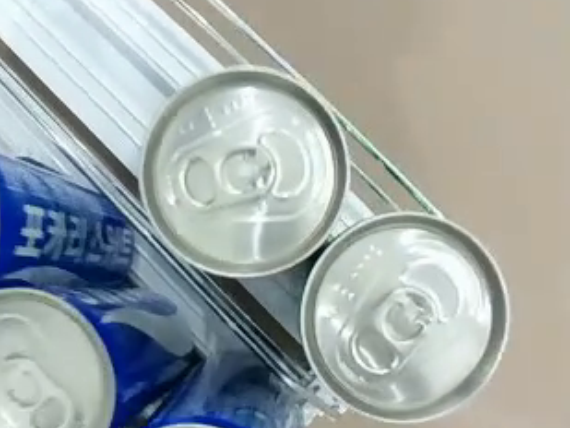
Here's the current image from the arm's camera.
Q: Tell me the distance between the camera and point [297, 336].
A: 29cm.
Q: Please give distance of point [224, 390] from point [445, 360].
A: 8cm.
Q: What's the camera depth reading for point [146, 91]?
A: 30cm.
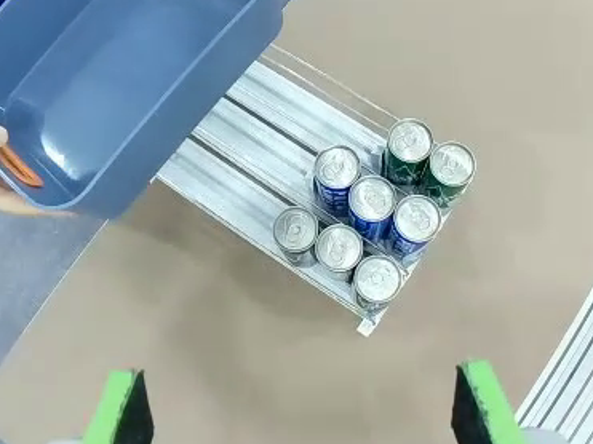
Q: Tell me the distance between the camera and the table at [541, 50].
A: 79cm.
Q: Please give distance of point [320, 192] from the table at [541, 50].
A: 43cm.
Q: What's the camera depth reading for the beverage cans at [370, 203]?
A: 61cm.
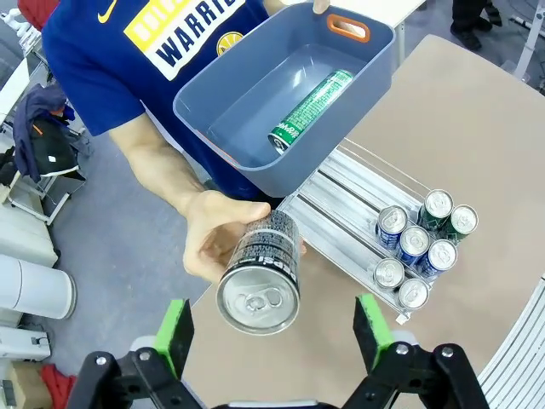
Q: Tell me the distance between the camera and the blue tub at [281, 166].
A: 33cm.
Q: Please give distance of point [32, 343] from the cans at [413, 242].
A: 263cm.
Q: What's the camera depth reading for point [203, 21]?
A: 44cm.
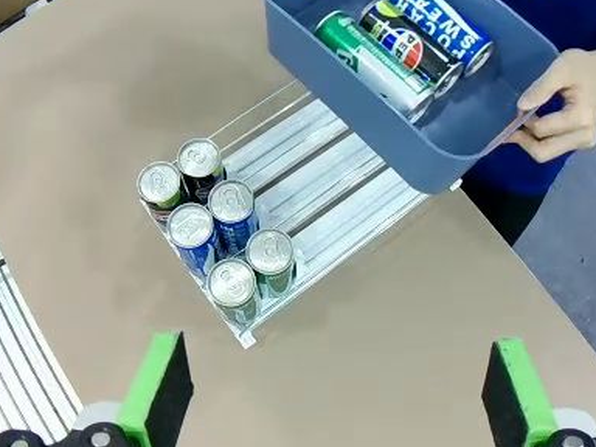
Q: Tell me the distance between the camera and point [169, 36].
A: 86cm.
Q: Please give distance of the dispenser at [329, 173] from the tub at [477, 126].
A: 27cm.
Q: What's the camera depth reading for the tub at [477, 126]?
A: 55cm.
